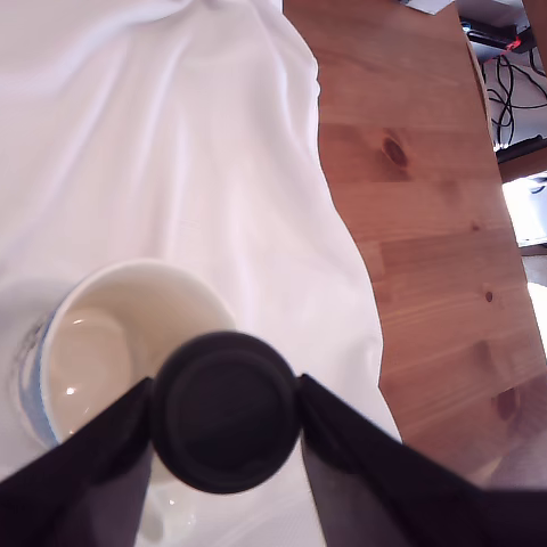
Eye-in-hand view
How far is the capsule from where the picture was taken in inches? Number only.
4.2
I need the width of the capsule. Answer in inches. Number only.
1.2
